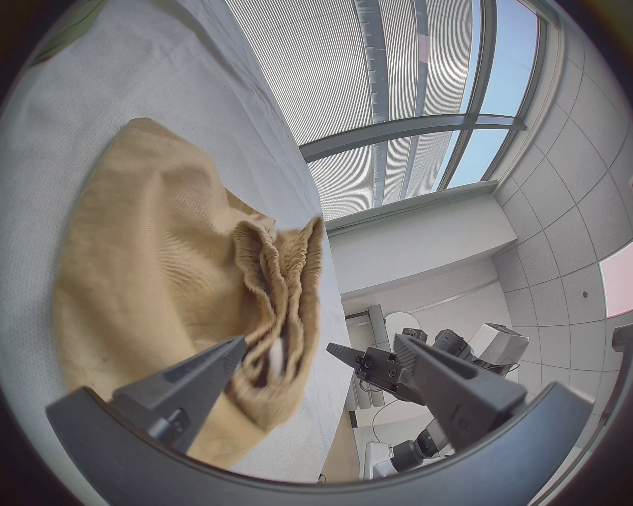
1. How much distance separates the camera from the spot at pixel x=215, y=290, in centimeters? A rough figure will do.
14
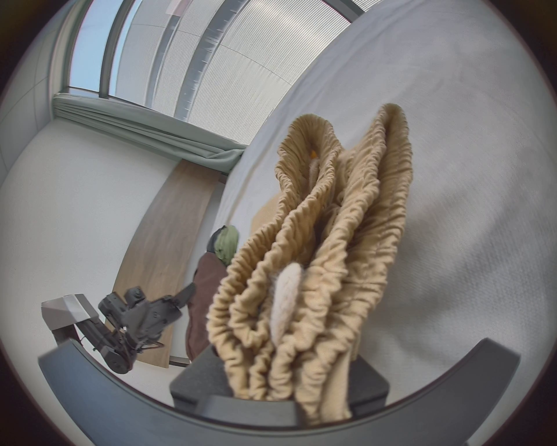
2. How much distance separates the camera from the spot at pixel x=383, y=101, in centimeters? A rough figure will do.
13
